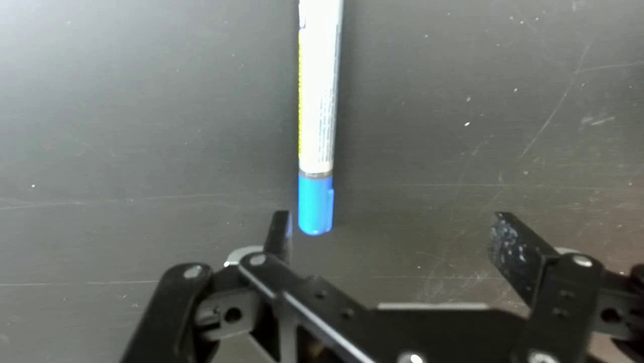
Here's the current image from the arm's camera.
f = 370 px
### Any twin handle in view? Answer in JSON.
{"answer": false}

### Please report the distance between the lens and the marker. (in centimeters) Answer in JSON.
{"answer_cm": 17.5}

